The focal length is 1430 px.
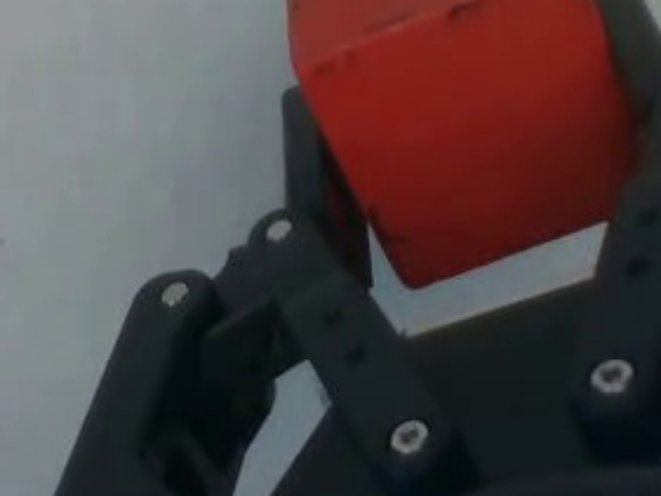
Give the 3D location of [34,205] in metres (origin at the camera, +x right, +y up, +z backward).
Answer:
(-0.085, 0.012, -0.408)

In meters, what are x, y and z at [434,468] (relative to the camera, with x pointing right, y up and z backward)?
(0.010, -0.021, -0.137)

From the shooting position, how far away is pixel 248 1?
1.208 feet

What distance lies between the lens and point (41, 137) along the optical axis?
0.395 m

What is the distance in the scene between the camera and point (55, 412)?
45.6cm

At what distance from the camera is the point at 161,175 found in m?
0.401

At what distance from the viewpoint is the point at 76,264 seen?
42.0 centimetres

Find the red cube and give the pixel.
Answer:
[466, 66]

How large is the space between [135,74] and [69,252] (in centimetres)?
6.5

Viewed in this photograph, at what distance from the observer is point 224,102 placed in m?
0.386

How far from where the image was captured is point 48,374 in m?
0.446

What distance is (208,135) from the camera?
39.2cm

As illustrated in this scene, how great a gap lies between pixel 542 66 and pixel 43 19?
198 mm
